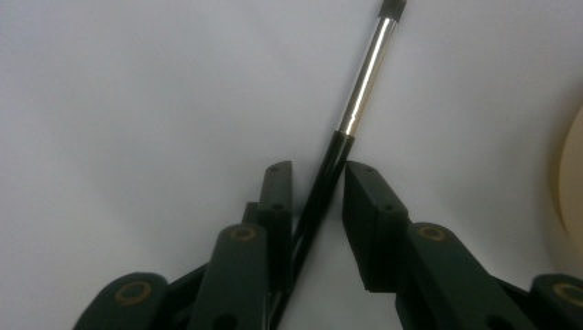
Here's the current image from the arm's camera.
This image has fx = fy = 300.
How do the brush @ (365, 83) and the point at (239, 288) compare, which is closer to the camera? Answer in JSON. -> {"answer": "point at (239, 288)"}
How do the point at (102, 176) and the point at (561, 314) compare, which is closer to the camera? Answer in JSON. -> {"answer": "point at (561, 314)"}
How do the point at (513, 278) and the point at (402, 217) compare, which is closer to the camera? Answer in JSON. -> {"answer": "point at (402, 217)"}
